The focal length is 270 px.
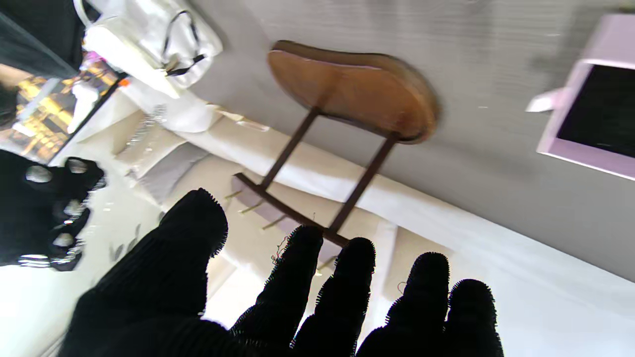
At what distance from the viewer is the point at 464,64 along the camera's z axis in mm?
195

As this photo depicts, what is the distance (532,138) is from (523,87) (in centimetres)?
5.6

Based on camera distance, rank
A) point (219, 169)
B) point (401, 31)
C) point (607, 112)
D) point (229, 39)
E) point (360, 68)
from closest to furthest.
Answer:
1. point (607, 112)
2. point (401, 31)
3. point (360, 68)
4. point (229, 39)
5. point (219, 169)

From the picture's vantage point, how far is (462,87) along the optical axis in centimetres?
21.5

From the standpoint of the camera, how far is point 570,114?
0.573 feet

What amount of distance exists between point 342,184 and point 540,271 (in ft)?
1.109

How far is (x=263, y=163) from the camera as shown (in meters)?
0.630

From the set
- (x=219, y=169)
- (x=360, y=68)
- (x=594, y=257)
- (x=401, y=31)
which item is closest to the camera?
(x=401, y=31)

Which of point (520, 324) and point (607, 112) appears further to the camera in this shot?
point (520, 324)

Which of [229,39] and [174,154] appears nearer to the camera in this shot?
[229,39]

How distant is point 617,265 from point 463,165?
20.2cm

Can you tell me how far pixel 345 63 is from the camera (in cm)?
26.4

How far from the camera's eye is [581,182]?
223mm

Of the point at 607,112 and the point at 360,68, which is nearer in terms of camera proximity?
the point at 607,112

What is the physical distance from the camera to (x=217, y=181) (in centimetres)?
60.2

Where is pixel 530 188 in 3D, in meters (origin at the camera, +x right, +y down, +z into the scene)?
(0.224, -0.001, 0.275)

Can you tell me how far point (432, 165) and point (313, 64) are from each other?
0.204 metres

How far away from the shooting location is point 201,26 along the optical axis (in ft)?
1.253

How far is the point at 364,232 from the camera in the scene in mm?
463

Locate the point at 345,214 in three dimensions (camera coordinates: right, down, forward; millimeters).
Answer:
(40, 29, 316)

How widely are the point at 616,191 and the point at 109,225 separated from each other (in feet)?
2.876

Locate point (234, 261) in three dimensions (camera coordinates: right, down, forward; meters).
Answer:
(-0.146, 0.137, 0.519)
